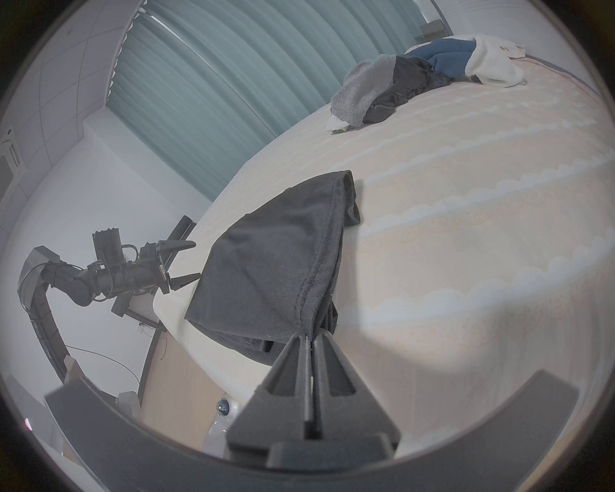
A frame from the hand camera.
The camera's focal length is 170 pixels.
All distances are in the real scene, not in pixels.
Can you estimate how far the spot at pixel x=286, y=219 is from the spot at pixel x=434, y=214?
157 millimetres
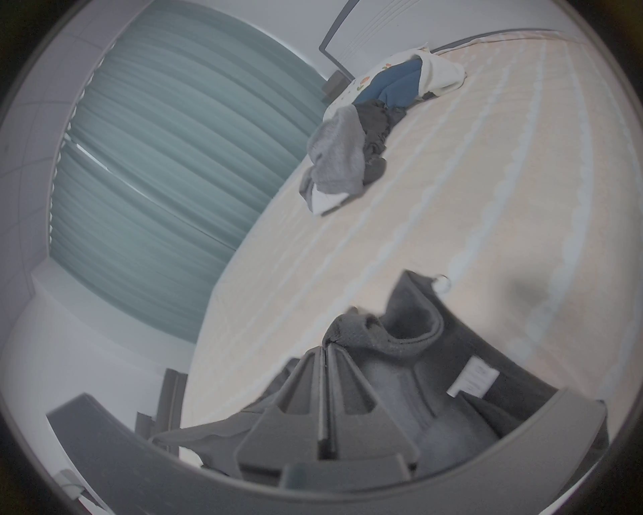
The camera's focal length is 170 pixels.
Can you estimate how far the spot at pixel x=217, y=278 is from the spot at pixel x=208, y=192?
856 millimetres
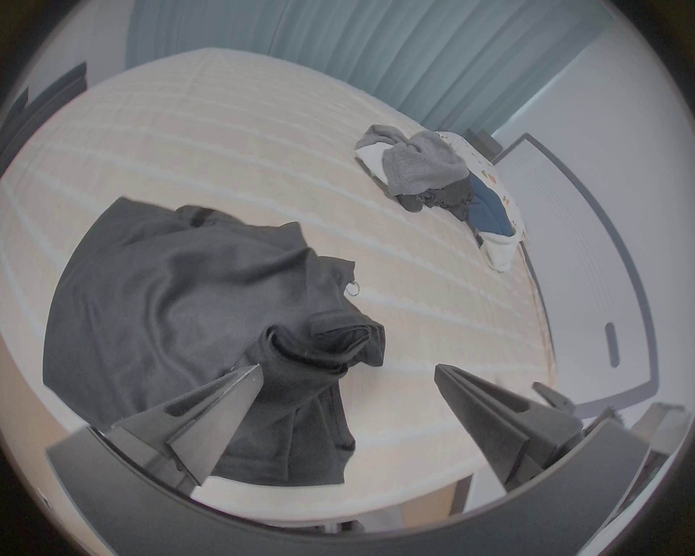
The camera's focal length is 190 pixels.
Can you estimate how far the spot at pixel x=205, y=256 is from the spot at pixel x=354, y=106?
721 millimetres
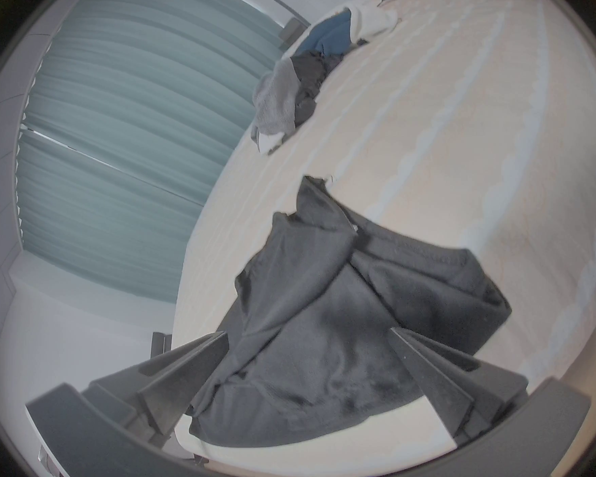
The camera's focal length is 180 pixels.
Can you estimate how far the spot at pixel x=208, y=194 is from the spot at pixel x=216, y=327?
1521 millimetres
